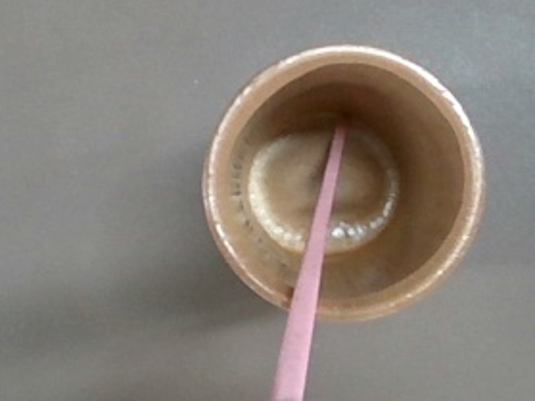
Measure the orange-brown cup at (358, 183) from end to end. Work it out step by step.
Physical size ≈ 7.9 cm
Edges: (204, 183), (482, 183)
Size in pixels = 482 - 204 = 278 px
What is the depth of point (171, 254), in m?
0.342
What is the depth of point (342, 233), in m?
0.315
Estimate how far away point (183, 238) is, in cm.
34.2
